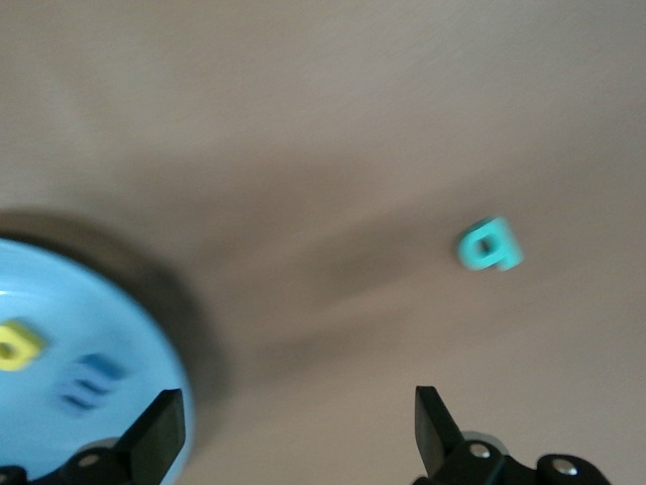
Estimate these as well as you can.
> How much greater is the camera distance to pixel (404, 353) than to pixel (438, 92)?
5 cm
> Estimate depth: pixel (598, 136).
20 cm
> Please give distance of pixel (179, 363) from pixel (37, 29).
18 cm
> From where this photo was taken, how far away is pixel (179, 363)?
23 cm
> If you stretched a string from pixel (404, 353) straight to pixel (598, 136), how long would it be?
16 cm
> What is the distance between the camera and pixel (60, 401)?
23 cm
> Tell me if pixel (358, 125) is beyond 43 cm from the camera. Reply YES or NO.
NO
